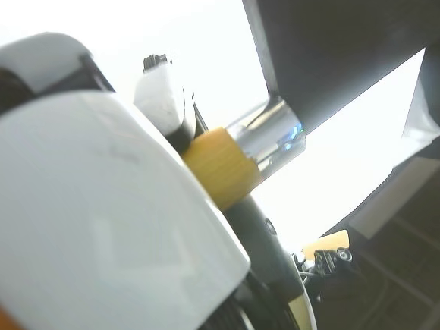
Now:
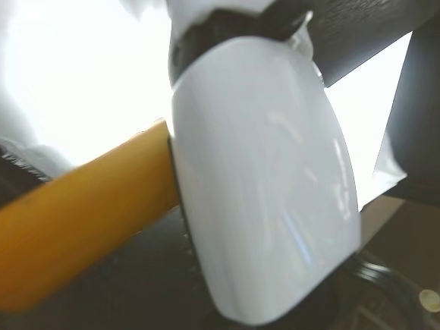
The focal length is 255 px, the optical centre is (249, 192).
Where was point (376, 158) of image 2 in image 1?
[406, 117]
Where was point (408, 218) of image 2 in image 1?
out of view
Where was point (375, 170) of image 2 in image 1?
[407, 128]
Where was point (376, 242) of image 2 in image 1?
[409, 208]
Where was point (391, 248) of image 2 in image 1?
[425, 214]
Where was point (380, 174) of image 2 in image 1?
[413, 131]
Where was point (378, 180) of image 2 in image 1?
[410, 138]
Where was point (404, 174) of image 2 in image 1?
out of view
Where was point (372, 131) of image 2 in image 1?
[402, 81]
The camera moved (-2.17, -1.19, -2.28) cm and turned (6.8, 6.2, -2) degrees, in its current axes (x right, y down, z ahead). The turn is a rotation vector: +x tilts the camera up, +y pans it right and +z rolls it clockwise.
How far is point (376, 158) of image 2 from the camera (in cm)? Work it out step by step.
Match in image 1: (406, 117)
Lens distortion: too large to triangulate
Depth by eye ≈ 64.9 cm
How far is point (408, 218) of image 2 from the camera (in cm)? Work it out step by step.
Match in image 1: out of view, so can't triangulate
Depth by eye ≈ 227.8 cm
